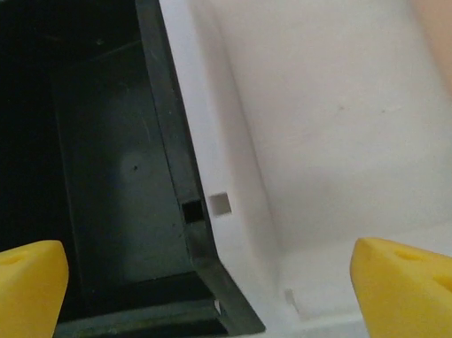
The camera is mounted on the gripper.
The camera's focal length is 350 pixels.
- If this image were projected onto a see-through screen, is the white bin @ 329,134 on the left or right for viewers on the projector's side?
- right
- Someone sees this photo reflected in a mirror. Which half, right or left, should they look at to find the part of the white bin @ 329,134?
- left
- If something struck the black bin @ 63,143 on its right as seen in the photo, would the black bin @ 63,143 move toward the edge or the middle of the frame?
- the edge
